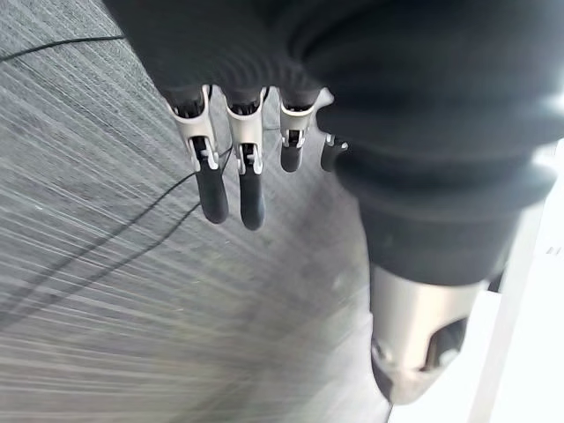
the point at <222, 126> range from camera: 81.5 centimetres.
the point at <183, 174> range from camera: 76.2 centimetres.
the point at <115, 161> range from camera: 63.4 centimetres.
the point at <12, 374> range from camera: 56.4 centimetres.
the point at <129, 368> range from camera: 74.0 centimetres.
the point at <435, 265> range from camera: 6.2 centimetres.
